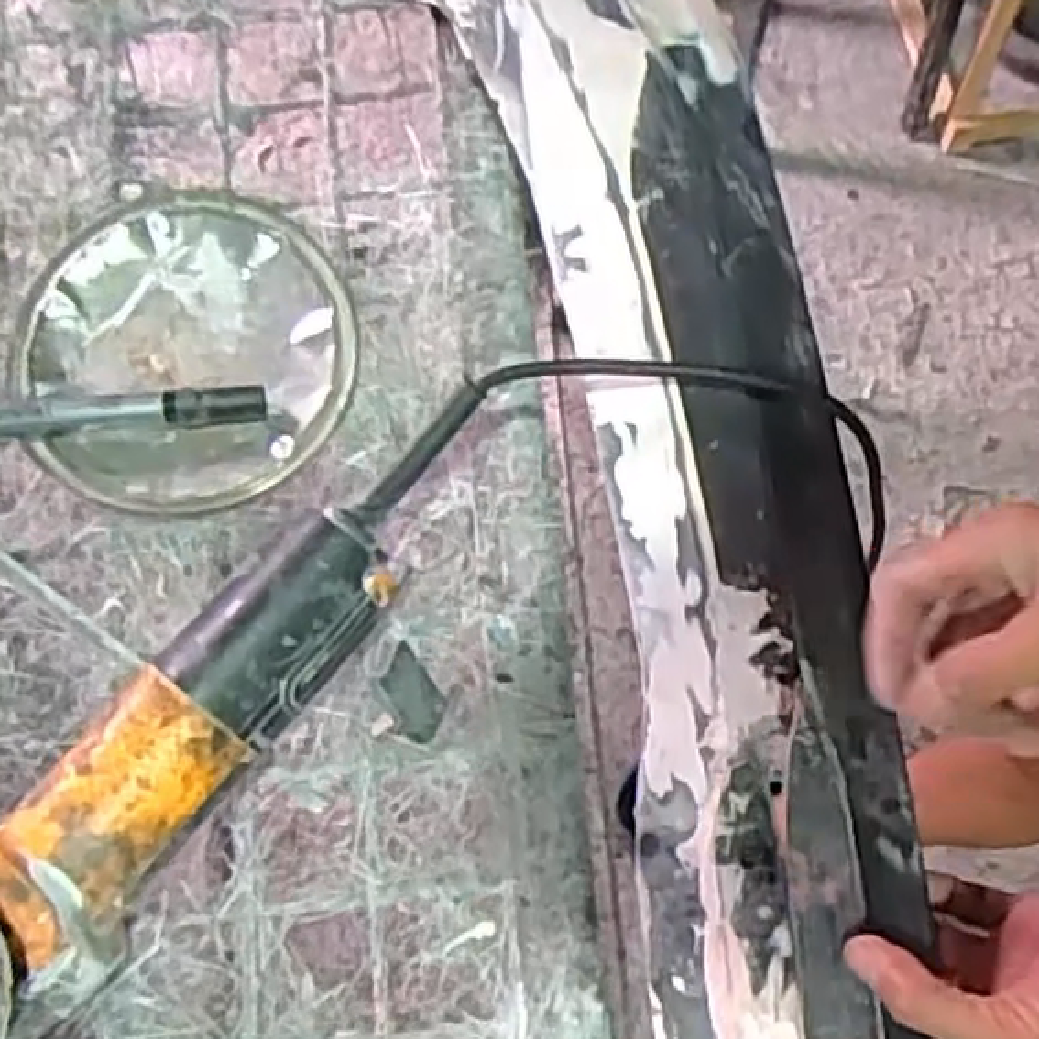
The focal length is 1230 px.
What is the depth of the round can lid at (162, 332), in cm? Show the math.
Endpoints: (10, 357), (359, 357)
True size: about 15.7 cm
Apparent size = 359 - 10 = 349 px
Depth = focal length * true size / apparent size = 1230 * 15.7 / 349 = 55.3 cm
